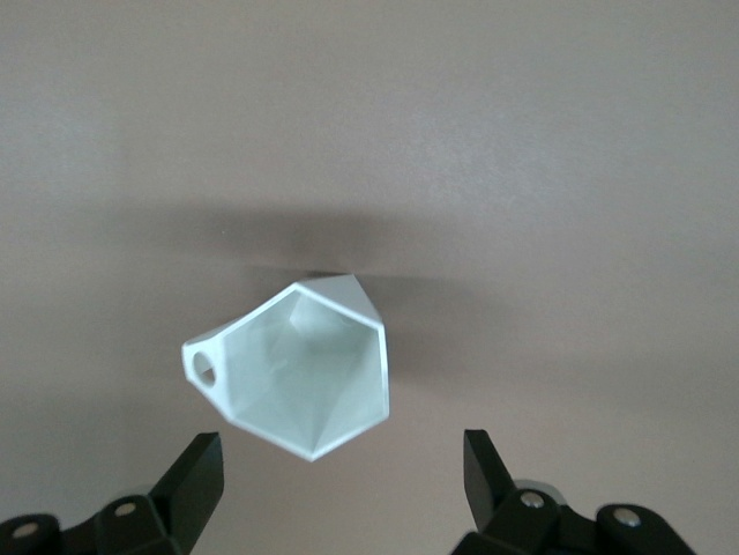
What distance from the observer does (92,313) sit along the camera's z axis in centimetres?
31.3

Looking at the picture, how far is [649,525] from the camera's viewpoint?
94 mm

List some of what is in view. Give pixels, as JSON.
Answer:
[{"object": "cup", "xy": [304, 368]}]

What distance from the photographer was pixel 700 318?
290 millimetres

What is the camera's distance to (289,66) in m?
0.275

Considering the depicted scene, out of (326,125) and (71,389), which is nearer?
(326,125)

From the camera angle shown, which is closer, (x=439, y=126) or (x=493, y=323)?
(x=439, y=126)

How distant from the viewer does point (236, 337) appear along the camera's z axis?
0.213m

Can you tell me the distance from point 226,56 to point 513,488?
0.925 ft

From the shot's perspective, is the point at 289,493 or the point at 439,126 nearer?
the point at 439,126

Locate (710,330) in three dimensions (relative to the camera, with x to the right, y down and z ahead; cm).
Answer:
(22.2, 3.3, 29.1)

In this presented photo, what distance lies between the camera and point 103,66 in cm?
28.2

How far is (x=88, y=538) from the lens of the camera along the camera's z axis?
4.01 inches

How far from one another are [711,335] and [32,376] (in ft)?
1.560

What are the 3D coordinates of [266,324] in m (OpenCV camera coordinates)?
(-0.062, 0.026, 0.260)

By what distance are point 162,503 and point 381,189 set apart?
216 mm

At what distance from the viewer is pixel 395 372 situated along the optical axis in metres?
0.310

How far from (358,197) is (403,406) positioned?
14.7cm
